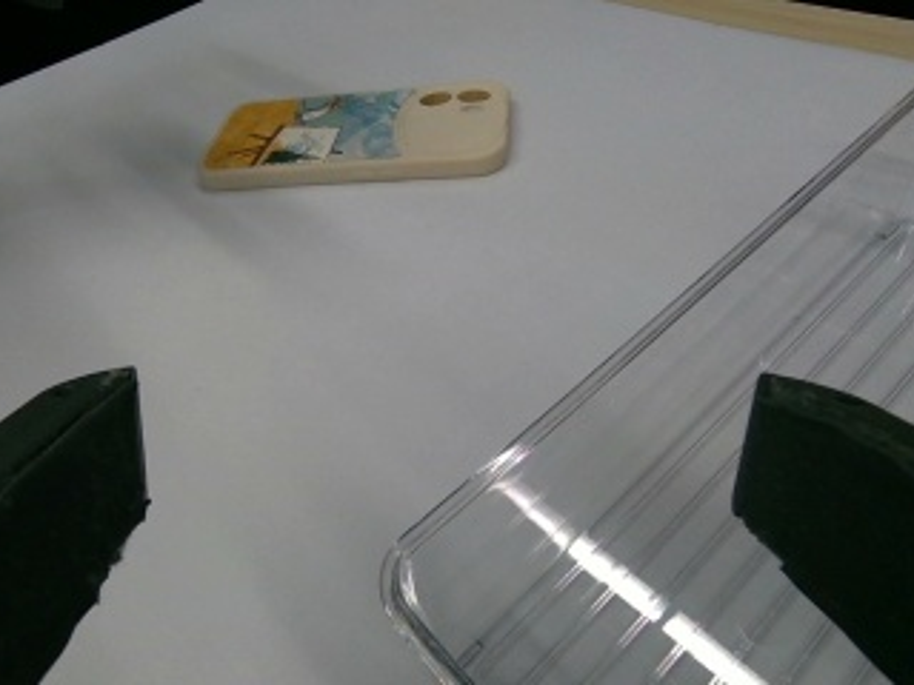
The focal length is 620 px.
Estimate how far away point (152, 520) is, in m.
0.213
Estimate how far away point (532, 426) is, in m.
0.207
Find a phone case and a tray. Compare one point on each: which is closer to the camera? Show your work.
Phone case: at (424, 132), depth ≈ 32.5 cm
Tray: at (581, 575), depth ≈ 17.6 cm
Depths: 17.6 < 32.5
Closer to the camera: tray
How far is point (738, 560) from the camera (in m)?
0.170
